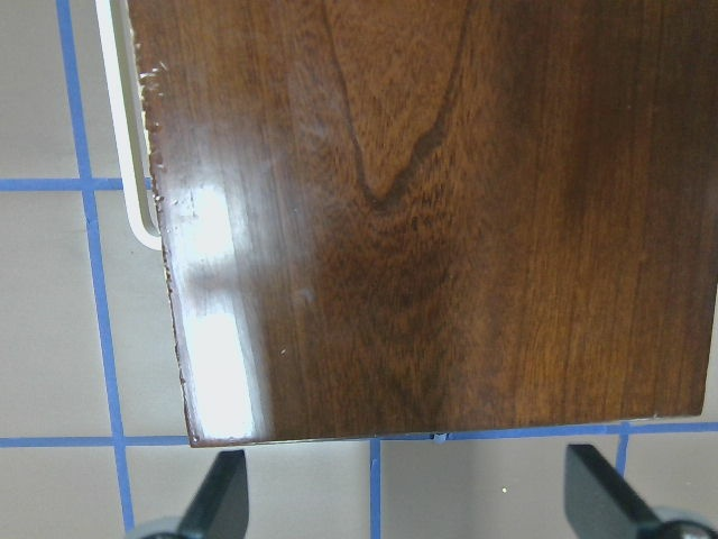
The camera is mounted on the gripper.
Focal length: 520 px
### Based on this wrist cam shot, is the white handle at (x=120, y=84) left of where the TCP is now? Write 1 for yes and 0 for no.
1

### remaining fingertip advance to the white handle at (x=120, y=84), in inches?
Roughly 5.5 in.

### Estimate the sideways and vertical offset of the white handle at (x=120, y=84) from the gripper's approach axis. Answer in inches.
Left 5.7 in, up 5.7 in.

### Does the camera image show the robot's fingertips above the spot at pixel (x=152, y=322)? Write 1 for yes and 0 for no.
0.

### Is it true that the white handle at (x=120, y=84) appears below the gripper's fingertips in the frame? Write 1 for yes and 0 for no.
0.

